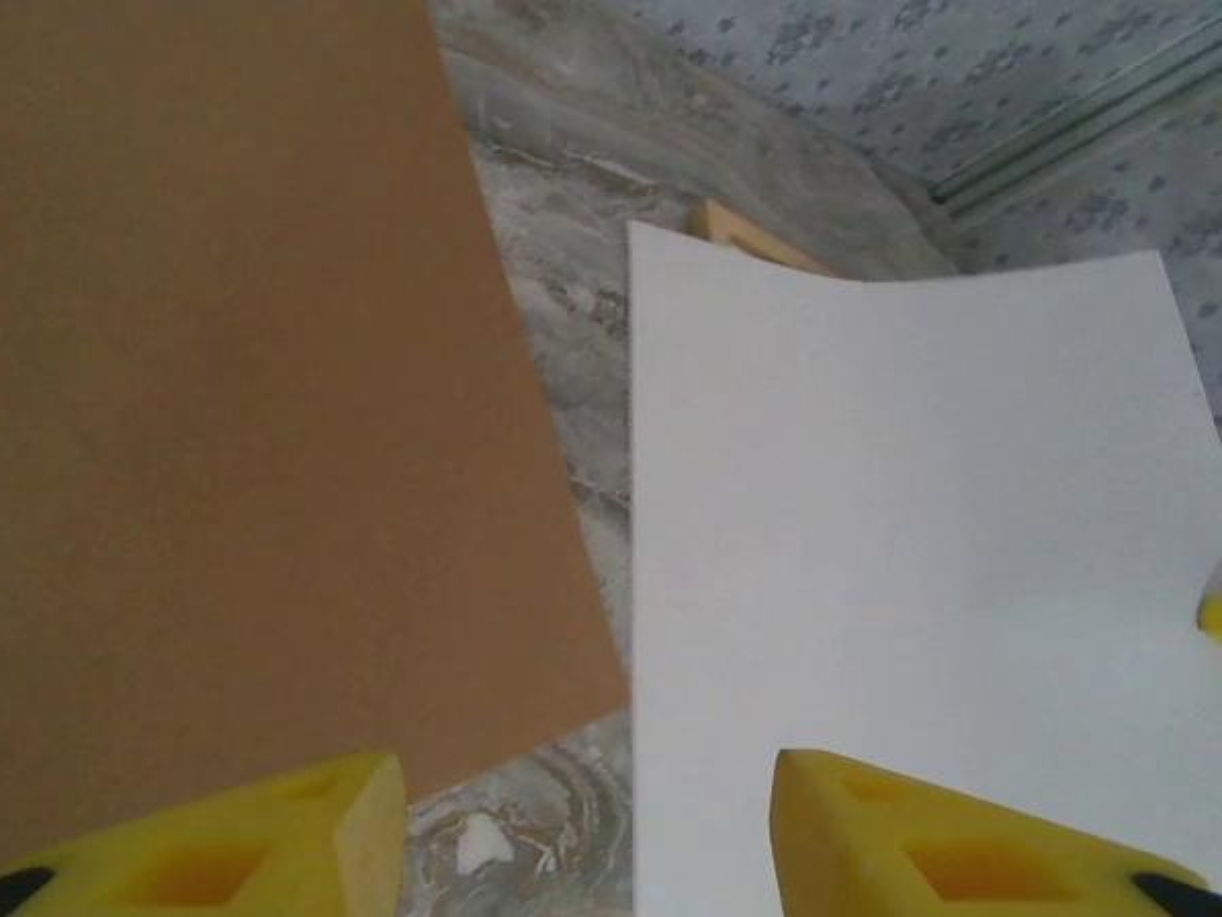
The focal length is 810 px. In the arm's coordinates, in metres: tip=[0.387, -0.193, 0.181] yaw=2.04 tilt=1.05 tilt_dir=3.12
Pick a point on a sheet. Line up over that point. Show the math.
Sheet: pixel (895, 594)
Going straight down, the gripper lands at: (195, 826)
Offset right in the picture: about 0.309 m
Offset up in the picture: about 0.115 m
Picture right, in the arm's axes = (cos(yaw), sin(yaw)) = (cos(2.04), sin(2.04)) = (-0.452, 0.892)
Picture up, in the arm's axes = (-sin(yaw), cos(yaw)) = (-0.892, -0.452)
Move = offset right * picture right + offset up * picture up = 0.309 * (-0.452, 0.892) + 0.115 * (-0.892, -0.452) = (-0.242, 0.224) m
Goal = tip + move = (0.387, -0.193) + (-0.242, 0.224) = (0.145, 0.031) m
Length of the move = sqrt((-0.242)^2 + 0.224^2) = 0.330 m
Lined up to begin with (within 0.02 m)? 0.330 >= 0.02, so no
